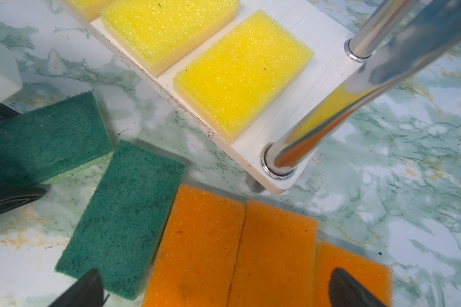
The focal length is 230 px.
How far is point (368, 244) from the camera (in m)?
0.25
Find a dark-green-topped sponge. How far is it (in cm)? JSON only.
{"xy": [112, 245], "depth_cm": 19.7}
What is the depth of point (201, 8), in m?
0.22
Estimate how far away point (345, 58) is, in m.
0.25
